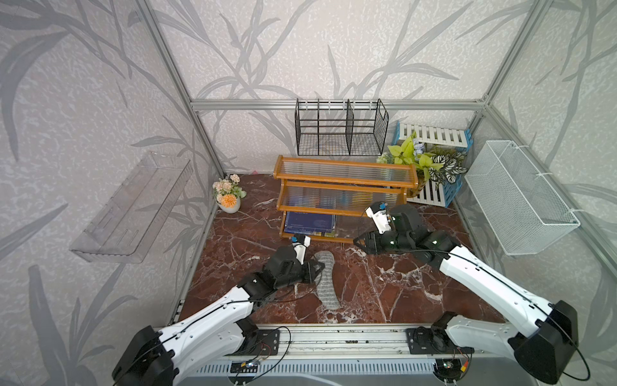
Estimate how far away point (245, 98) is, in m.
0.957
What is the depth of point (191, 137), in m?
1.015
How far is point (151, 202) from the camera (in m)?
0.780
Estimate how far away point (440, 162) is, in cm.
90.3
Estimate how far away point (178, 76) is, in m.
0.864
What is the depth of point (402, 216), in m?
0.585
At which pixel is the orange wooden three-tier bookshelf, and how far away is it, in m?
(318, 199), 1.076 m
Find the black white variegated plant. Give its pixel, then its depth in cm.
(451, 159), 91.3 cm
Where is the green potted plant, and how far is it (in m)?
(410, 151), 0.943 m
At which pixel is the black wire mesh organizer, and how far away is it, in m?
(334, 127), 1.072 m
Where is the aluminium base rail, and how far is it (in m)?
(366, 343), 0.762 m
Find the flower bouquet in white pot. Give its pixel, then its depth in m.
(228, 193), 0.999 m
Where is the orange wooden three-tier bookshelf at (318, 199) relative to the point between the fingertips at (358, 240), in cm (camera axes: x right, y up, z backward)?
-13.6, 12.3, -31.7
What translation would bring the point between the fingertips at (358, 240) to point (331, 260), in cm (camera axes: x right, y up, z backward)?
-8.5, -8.1, -6.2
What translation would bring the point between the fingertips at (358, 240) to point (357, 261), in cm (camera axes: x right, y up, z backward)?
2.2, -11.6, -17.2
